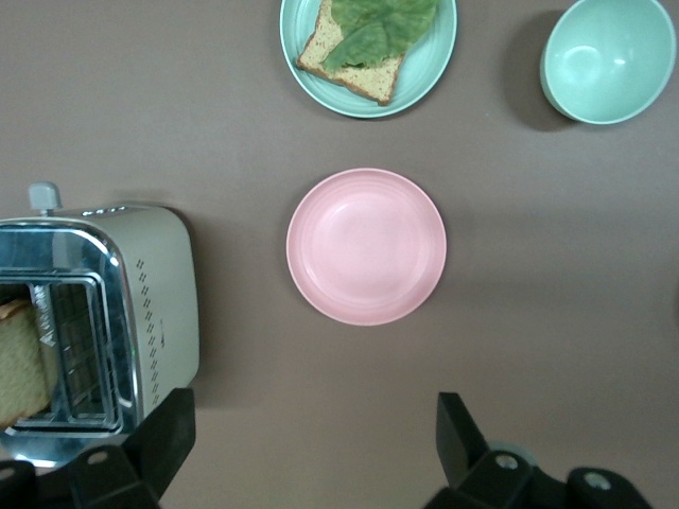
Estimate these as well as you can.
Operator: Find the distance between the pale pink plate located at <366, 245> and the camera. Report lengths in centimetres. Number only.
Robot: 53.2
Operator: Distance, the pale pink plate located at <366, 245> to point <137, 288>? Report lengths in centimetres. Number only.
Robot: 27.1
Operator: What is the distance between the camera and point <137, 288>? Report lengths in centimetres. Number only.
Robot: 39.0
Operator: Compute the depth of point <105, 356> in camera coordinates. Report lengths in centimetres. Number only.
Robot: 38.7
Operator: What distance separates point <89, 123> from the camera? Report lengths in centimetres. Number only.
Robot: 51.2
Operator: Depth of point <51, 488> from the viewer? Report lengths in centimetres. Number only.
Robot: 10.0
